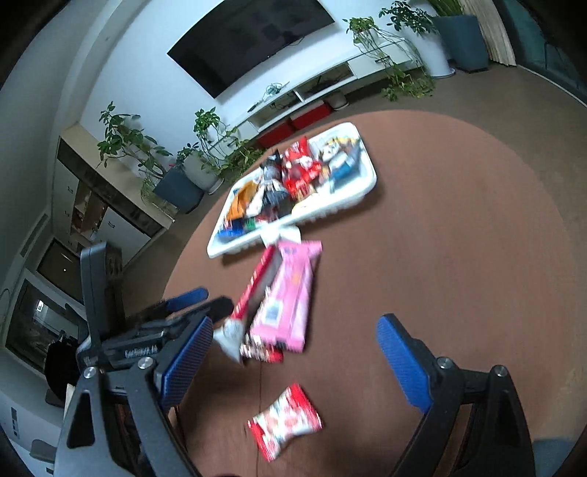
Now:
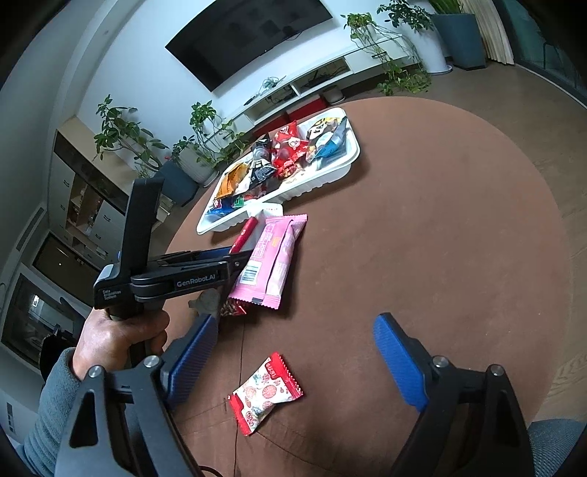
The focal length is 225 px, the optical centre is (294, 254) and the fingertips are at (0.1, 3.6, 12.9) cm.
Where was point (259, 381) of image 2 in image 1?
[281, 412]
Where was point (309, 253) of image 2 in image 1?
[326, 285]
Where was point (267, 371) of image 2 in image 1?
[287, 403]
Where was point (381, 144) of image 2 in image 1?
[395, 165]
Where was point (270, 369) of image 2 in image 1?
[290, 400]
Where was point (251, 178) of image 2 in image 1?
[262, 200]
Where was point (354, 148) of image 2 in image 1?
[370, 174]
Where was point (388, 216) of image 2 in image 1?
[404, 247]
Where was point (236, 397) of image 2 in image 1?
[257, 425]
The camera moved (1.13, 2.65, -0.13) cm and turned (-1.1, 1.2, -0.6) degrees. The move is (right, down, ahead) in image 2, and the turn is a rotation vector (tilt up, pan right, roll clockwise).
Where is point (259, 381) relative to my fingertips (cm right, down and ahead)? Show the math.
In image 1: (281, 412)
Lens distortion: too large to triangulate
Depth by eye ≈ 15.6 cm
Right of the camera ≈ -2.8 cm
Down from the camera ≈ 10.0 cm
Offset = (right, down, depth) − fingertips = (-2.8, 10.0, 15.6) − (0.1, 3.6, 12.9) = (-2.9, 6.4, 2.7) cm
Between the fingers? no
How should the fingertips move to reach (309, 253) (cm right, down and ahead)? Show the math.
In image 1: (326, 285)
Lens distortion: small
Corrected for the turn = (326, 285) rotated by (1.1, -1.2, 0.6) degrees = (321, 281)
Parallax in y = 281 − 253 = 28 px
Pixels from centre = 281 − 254 = 27 px
Depth = (focal length × move down − pixels from centre × move ahead) / parallax = (225 × 2.65 − 27 × (-0.13)) / 28 = (596.25 − (-3.51)) / 28 = 599.76 / 28 = 21.4 cm
Right of the camera = (x − centre x) × depth / focal length = (309 − 294) × 21.4 / 225 = 1.4 cm
Down from the camera = (y − centre y) × depth / focal length = (253 − 254) × 21.4 / 225 = -0.1 cm
Offset = (right, down, depth) − fingertips = (1.4, -0.1, 21.4) − (0.1, 3.6, 12.9) = (1.3, -3.7, 8.5) cm
Between the fingers? no
